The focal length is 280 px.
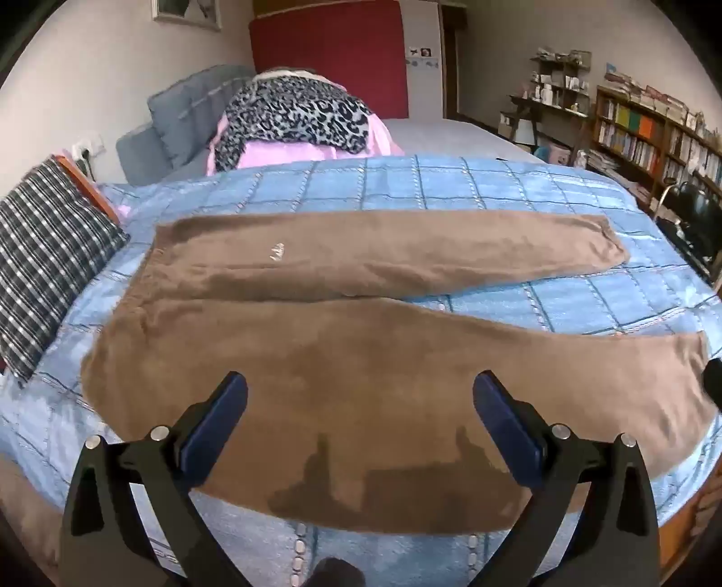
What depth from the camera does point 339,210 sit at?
0.516m

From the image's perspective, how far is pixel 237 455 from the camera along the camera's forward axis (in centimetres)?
18.7

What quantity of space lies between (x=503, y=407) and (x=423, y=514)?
0.442 ft

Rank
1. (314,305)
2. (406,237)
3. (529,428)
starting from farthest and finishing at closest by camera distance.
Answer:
(406,237), (314,305), (529,428)

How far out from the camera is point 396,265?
32.9 centimetres

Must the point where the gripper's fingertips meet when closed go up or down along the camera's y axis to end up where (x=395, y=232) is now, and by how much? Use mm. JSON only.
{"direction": "up", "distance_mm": 135}

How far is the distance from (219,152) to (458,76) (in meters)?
5.552

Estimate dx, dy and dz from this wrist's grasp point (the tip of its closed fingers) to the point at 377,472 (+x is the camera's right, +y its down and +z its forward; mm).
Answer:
(15, 98, 48)

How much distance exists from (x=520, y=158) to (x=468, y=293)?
5.079 feet

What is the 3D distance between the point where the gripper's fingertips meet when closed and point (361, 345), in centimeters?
14.6

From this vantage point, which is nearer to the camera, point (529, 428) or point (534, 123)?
point (529, 428)

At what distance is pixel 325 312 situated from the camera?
0.310 m

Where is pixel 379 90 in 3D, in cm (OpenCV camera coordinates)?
(26.1, -244.9, 263.6)

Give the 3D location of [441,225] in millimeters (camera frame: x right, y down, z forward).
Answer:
(138, -117, 435)

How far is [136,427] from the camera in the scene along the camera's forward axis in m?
0.178

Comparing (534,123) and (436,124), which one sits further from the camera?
(534,123)

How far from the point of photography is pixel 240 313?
1.025ft

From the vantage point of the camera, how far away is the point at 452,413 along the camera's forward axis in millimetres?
210

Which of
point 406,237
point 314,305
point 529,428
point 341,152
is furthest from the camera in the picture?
point 341,152

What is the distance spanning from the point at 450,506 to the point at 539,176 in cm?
76.1

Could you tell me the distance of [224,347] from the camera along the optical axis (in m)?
0.274

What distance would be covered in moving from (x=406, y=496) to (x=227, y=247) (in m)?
0.425

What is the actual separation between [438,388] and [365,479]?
4.00 inches

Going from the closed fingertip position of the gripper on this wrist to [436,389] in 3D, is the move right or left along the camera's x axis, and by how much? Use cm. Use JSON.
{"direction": "right", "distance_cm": 7.0}

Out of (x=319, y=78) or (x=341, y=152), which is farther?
(x=319, y=78)

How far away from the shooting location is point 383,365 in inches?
10.10

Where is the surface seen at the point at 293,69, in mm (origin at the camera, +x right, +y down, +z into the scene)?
(-502, -1773, 1591)
